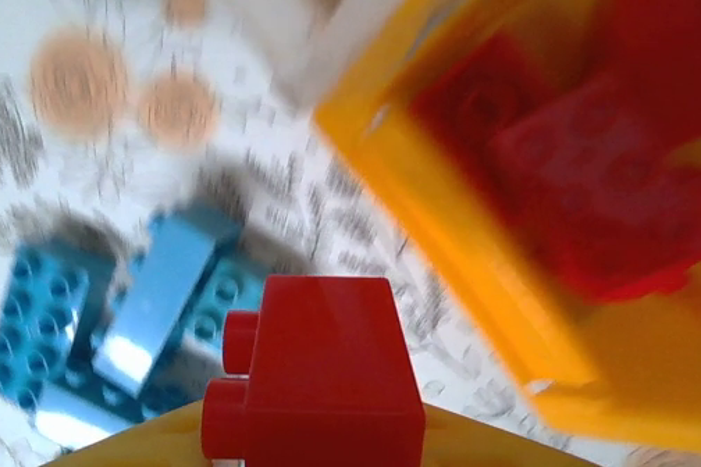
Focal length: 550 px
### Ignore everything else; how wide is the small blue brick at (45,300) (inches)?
The small blue brick at (45,300): about 1.1 in.

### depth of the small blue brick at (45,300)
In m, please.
Maybe 0.199 m.

